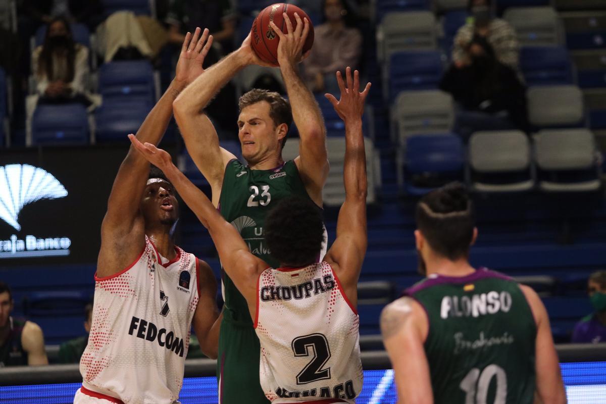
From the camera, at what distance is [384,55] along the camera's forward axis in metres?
20.5

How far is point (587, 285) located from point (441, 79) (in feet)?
13.6

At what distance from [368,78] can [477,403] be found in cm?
1522

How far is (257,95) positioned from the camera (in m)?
8.07

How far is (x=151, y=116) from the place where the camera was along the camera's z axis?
26.0 ft

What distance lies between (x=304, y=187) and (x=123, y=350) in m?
1.13

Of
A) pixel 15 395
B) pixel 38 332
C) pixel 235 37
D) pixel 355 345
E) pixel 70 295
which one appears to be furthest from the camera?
pixel 235 37

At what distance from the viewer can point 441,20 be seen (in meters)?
21.3

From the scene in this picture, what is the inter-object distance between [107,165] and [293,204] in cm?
688

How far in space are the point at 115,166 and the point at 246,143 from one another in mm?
5588

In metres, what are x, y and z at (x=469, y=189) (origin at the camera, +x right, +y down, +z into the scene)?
(1.72, -0.13, 17.52)

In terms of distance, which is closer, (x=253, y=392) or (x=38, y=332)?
(x=253, y=392)

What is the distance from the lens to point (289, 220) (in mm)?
6582

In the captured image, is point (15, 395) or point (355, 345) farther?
point (15, 395)

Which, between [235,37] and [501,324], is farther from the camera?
[235,37]

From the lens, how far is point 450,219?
19.2 ft

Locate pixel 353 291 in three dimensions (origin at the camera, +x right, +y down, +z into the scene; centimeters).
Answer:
(21, 37, 693)

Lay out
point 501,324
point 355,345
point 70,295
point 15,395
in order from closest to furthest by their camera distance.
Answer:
point 501,324, point 355,345, point 15,395, point 70,295

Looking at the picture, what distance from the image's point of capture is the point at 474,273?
586cm

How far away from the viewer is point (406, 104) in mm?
18469

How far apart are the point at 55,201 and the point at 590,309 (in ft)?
18.4

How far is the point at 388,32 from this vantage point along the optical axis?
20312mm

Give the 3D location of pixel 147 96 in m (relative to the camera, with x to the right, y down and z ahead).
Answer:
(-1.71, -1.16, 18.66)
